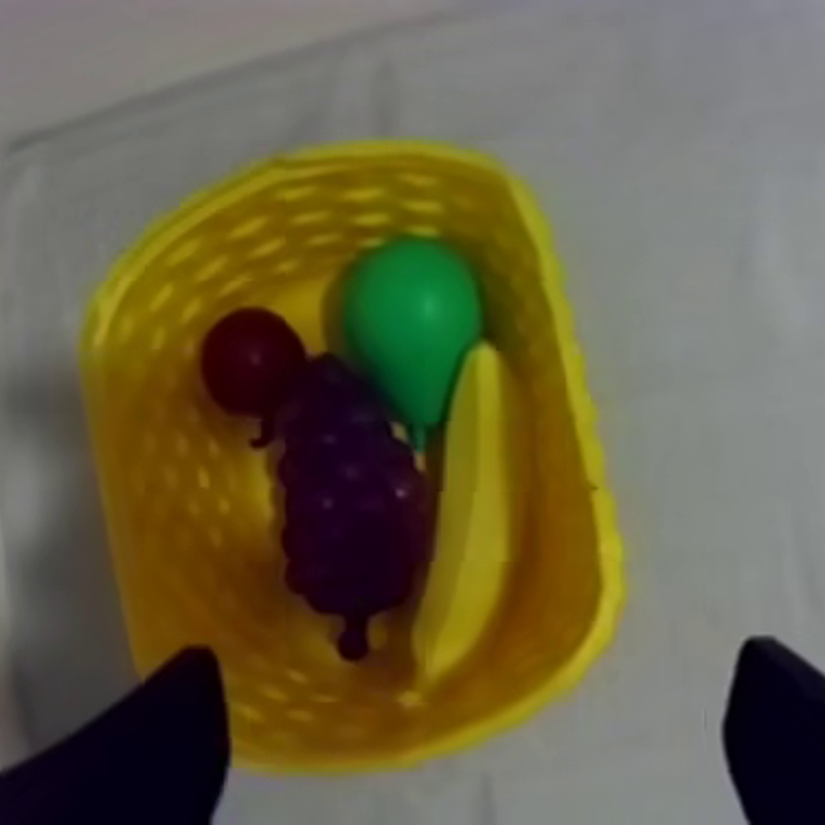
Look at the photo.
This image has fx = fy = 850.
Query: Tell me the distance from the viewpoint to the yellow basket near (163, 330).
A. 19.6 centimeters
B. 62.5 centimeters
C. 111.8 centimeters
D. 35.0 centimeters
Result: D
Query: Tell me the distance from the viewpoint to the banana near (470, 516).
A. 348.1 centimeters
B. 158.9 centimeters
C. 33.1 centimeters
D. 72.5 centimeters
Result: C
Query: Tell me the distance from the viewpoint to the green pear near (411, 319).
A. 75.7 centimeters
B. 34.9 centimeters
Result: B
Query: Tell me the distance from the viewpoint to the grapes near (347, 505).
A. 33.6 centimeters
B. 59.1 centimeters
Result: A
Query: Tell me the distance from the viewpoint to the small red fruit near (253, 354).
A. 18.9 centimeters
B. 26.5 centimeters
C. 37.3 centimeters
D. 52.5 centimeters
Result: C
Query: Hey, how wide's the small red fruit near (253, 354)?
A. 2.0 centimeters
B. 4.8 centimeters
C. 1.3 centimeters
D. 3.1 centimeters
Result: B
